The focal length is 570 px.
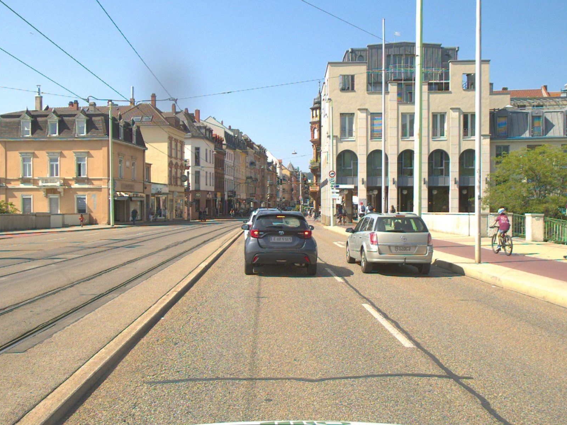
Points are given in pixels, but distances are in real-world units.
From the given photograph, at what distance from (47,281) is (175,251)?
842 centimetres

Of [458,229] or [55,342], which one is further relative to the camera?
[458,229]

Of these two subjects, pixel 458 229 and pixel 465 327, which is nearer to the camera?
pixel 465 327

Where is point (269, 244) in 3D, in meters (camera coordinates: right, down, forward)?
(-0.31, 0.70, 13.22)

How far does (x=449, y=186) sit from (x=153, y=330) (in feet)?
164

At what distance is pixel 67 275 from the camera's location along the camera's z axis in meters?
12.7

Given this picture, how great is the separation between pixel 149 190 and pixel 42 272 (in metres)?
55.6

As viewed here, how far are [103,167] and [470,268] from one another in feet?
155

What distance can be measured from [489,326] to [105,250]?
1633 centimetres

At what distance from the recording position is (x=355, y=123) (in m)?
53.8

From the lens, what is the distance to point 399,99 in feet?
183

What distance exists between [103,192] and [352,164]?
24283mm

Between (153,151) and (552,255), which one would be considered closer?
(552,255)

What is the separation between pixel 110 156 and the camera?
170 ft

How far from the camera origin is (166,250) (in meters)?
20.8

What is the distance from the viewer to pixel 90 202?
183 feet

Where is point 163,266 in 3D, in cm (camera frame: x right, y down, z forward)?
(-310, 133, 1481)

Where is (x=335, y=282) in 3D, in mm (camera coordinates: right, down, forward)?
(1099, 1414, 12071)

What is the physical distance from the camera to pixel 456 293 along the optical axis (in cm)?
1097

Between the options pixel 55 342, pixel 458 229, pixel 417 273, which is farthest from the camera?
pixel 458 229

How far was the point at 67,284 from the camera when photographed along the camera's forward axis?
36.9 feet

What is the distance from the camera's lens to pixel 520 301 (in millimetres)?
9966

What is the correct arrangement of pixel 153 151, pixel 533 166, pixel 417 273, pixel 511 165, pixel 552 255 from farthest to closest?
pixel 153 151 > pixel 511 165 > pixel 533 166 > pixel 552 255 > pixel 417 273
